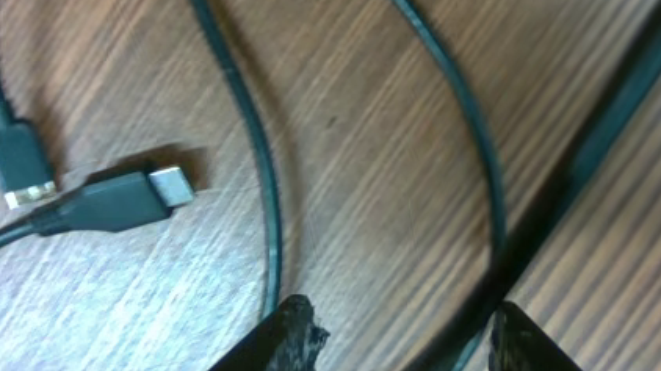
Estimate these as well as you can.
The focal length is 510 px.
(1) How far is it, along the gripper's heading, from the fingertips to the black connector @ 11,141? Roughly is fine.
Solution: ~0.07 m.
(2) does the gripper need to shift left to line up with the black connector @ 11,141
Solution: Yes.
